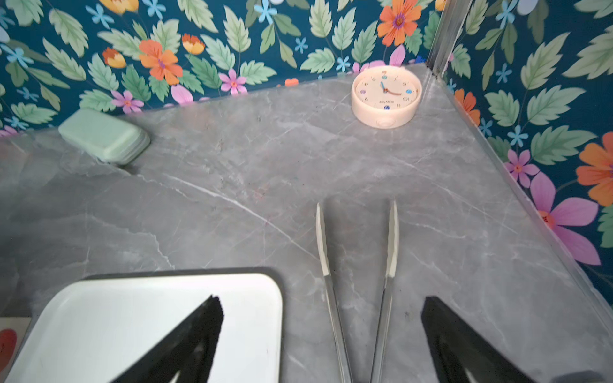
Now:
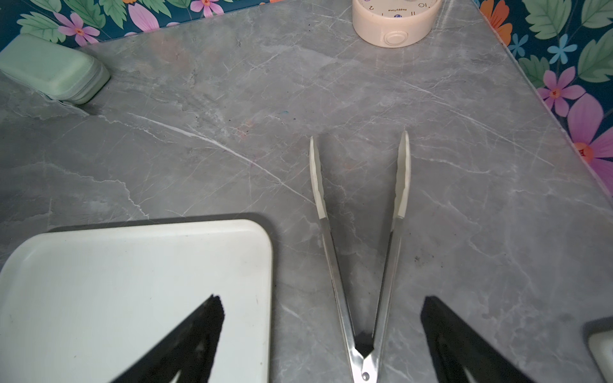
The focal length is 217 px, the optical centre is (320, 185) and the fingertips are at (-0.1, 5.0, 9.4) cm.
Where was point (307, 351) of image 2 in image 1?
out of view
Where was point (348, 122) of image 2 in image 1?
[348, 189]
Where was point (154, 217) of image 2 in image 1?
[179, 268]
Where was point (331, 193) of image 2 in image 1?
[333, 251]
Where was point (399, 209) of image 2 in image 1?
[390, 269]
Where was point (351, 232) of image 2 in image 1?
[351, 287]
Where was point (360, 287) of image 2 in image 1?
[358, 339]
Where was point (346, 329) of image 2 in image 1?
[345, 379]
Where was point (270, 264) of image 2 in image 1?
[280, 315]
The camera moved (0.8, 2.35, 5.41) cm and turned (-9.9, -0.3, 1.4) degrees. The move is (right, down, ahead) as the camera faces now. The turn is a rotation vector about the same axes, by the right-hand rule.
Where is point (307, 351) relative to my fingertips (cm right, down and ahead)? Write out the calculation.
Match in image 1: out of view, so can't triangulate
Estimated depth ≈ 19.4 cm
Right of the camera ≈ -1.2 cm
Down from the camera ≈ 14.0 cm
Offset = (right, down, depth) - fingertips = (-1.2, 14.0, 19.4) - (-0.1, 5.0, 9.4) = (-1.1, 9.0, 10.0) cm
Between the fingers? no
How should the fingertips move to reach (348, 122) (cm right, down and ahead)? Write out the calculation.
Match in image 1: (348, 189)
Lens distortion: small, but non-square pixels can throw off triangulation
Estimated depth ≈ 27.8 cm
Right of the camera ≈ 3.6 cm
Down from the camera ≈ -7.6 cm
Offset = (right, down, depth) - fingertips = (3.6, -7.6, 27.8) - (-0.1, 5.0, 9.4) = (3.7, -12.6, 18.4) cm
Between the fingers? no
